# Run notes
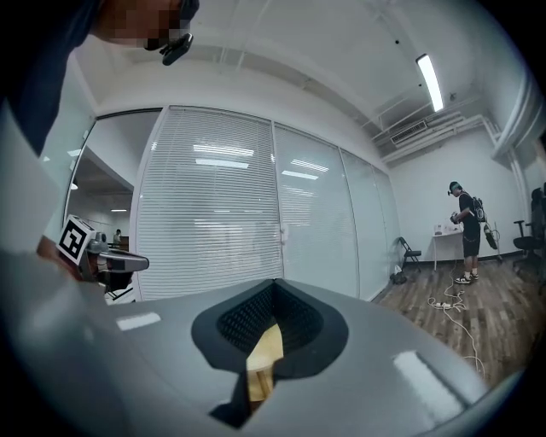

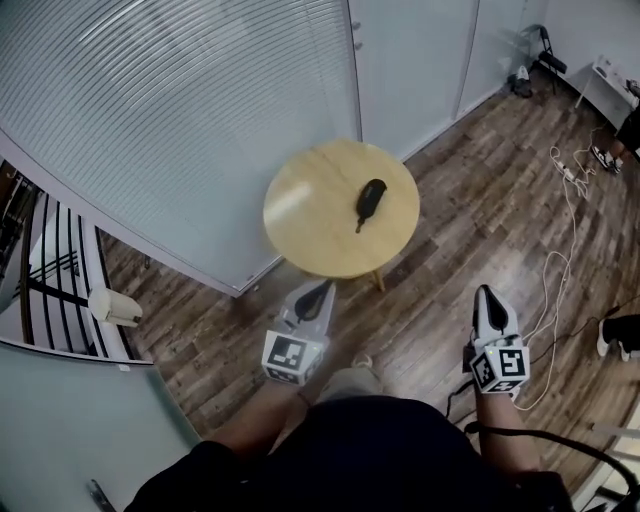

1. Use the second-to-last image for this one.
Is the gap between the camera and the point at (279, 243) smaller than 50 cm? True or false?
False
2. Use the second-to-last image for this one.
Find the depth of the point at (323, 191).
140 cm
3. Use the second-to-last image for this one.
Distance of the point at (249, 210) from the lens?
103 cm
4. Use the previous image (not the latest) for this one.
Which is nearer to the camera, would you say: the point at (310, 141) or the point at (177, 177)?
The point at (177, 177)
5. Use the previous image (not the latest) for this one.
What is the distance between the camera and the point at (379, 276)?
167 cm
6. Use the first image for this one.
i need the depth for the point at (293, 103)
153 cm
